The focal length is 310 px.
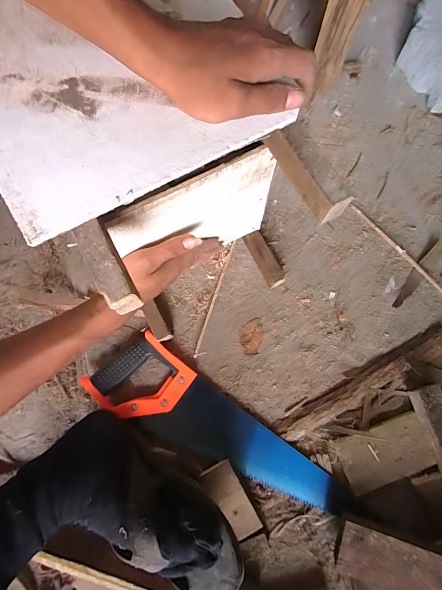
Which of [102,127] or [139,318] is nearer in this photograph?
[102,127]

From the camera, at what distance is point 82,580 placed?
1.211 feet

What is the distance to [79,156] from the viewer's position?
0.249 meters

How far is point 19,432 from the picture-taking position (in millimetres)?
481

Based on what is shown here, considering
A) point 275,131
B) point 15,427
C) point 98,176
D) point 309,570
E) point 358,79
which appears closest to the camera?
point 98,176

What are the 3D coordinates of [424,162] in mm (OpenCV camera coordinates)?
(363, -235, 561)

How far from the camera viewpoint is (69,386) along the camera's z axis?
1.622 feet

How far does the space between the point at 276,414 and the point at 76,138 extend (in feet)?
1.338

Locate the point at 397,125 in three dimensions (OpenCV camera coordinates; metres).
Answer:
(0.324, -0.311, 0.578)

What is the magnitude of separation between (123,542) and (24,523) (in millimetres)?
102

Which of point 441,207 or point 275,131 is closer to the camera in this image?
point 275,131

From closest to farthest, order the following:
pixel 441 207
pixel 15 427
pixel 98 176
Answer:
pixel 98 176, pixel 15 427, pixel 441 207

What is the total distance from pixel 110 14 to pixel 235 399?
0.428 m

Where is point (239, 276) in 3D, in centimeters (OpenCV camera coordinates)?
(3.0, -2.9, 50.6)

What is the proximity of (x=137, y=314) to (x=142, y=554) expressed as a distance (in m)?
0.297

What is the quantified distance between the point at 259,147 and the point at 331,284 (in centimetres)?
27.1

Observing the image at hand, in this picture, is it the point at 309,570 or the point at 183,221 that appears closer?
the point at 183,221

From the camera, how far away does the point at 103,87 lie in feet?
0.881

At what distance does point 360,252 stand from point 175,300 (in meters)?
0.311

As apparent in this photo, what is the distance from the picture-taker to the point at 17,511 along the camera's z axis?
0.312 m

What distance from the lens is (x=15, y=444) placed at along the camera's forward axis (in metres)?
0.476

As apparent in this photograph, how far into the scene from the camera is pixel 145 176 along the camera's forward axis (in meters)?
0.248

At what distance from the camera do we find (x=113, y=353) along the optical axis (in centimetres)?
48.3
